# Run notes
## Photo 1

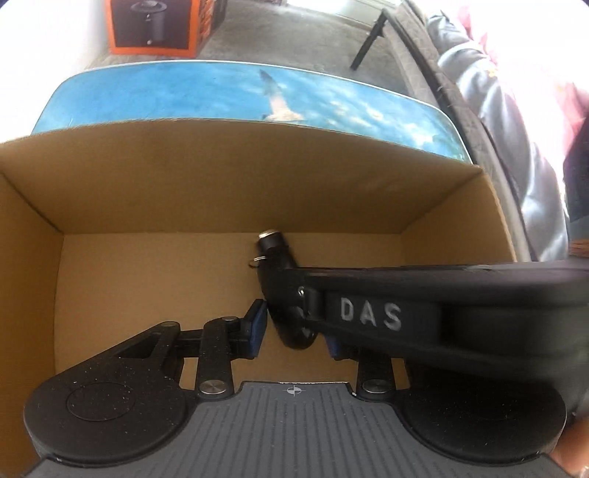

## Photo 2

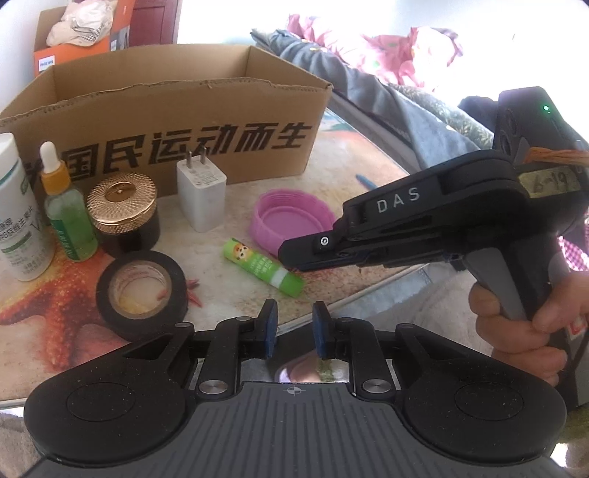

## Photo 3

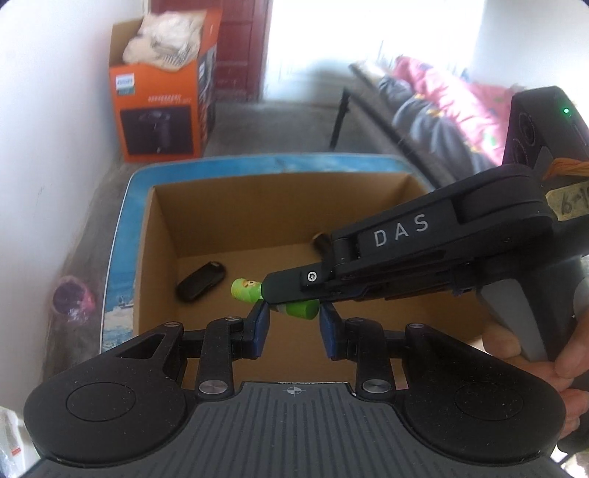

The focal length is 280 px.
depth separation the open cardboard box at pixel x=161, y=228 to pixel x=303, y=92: 1.534 meters
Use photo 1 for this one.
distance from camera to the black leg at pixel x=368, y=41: 0.943 meters
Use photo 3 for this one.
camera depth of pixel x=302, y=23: 1.375 meters
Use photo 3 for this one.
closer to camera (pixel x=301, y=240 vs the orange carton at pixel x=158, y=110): Pixel x=301, y=240
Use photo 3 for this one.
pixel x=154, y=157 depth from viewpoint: 1.179 meters
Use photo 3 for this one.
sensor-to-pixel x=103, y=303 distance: 0.259 meters
